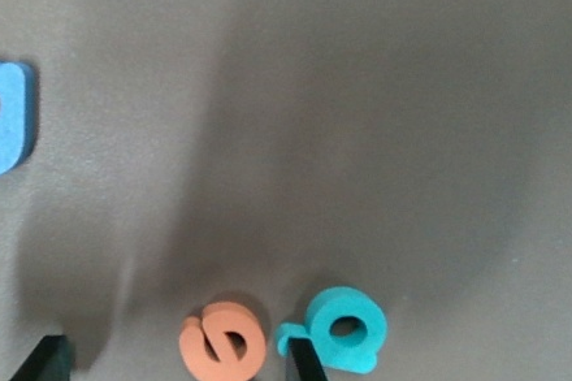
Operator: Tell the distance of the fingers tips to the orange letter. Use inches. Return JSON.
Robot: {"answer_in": 0.7}
